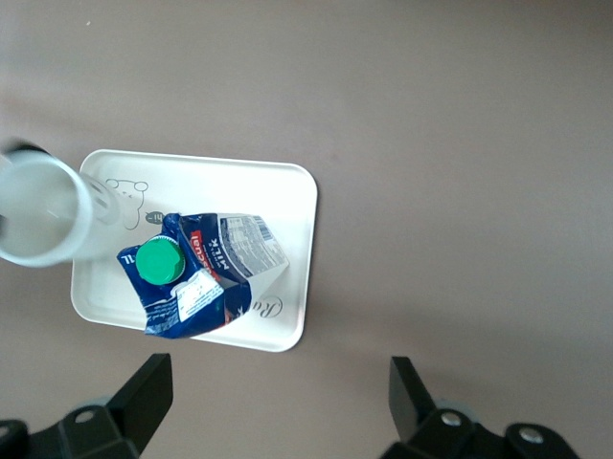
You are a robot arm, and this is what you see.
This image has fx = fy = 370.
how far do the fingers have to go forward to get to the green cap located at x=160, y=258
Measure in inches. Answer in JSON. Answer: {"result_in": 3.6}
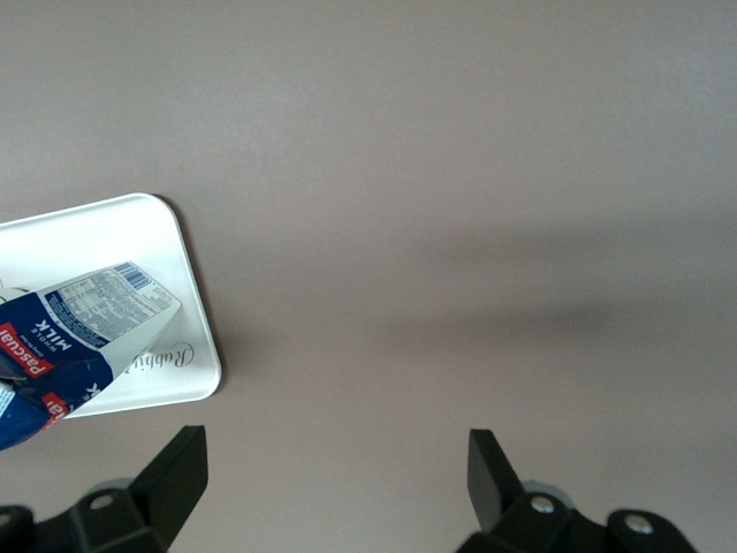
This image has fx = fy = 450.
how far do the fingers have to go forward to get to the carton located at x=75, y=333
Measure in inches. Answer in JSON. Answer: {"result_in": 7.7}
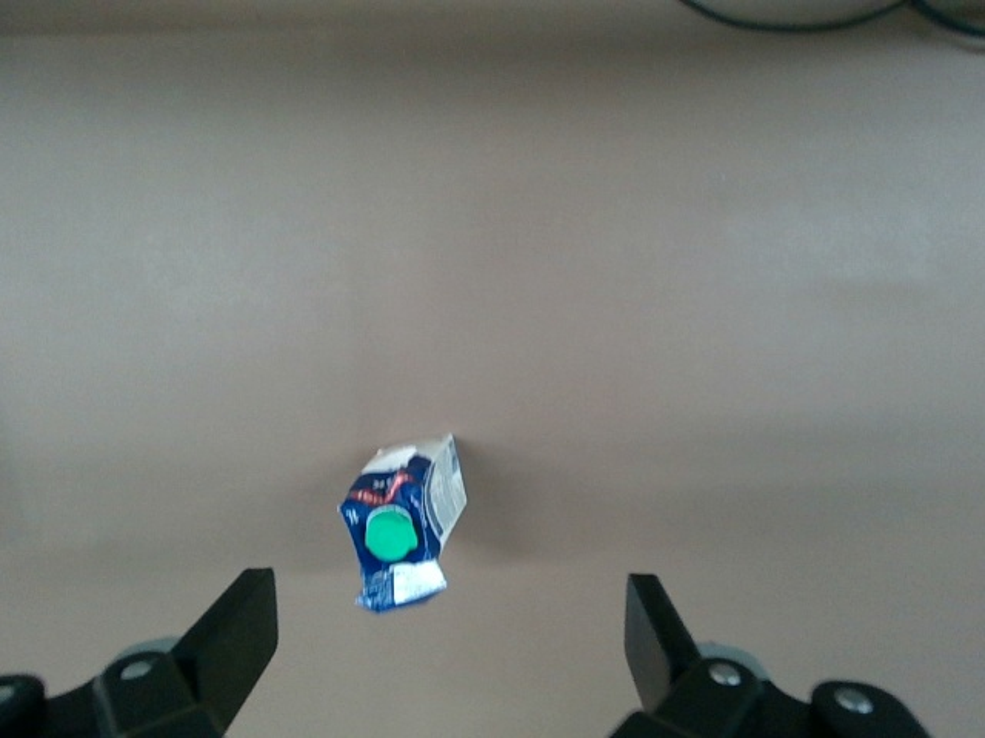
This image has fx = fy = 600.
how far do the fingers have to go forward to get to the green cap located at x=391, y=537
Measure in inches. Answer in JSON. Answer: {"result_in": 9.2}
